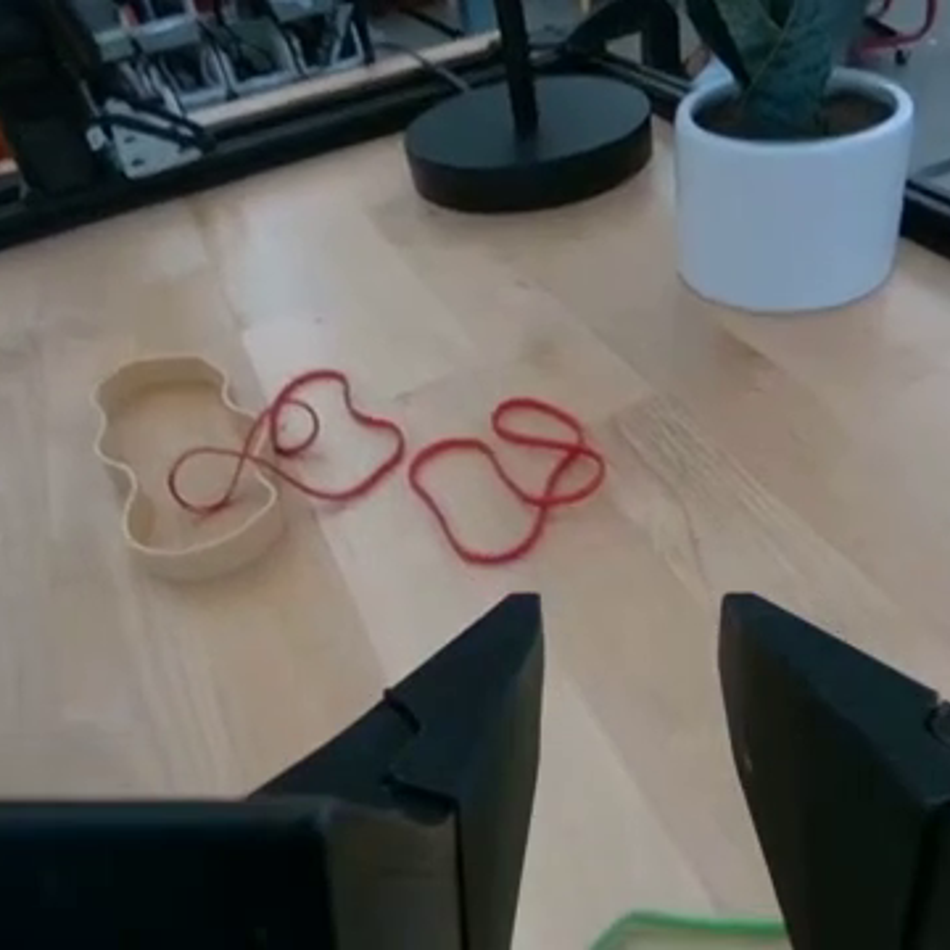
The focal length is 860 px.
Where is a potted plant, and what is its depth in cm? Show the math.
Location: (790, 122)
Edges: (676, 155), (909, 155)
Size in pixels = 909 - 676 = 233 px
Actual size ~ 9.2 cm
Distance from the camera = focal length * actual size / size in pixels = 860 * 9.2 / 233 = 34.0 cm
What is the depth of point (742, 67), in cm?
33.8
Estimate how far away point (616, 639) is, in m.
0.25
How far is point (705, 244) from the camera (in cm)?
36.7
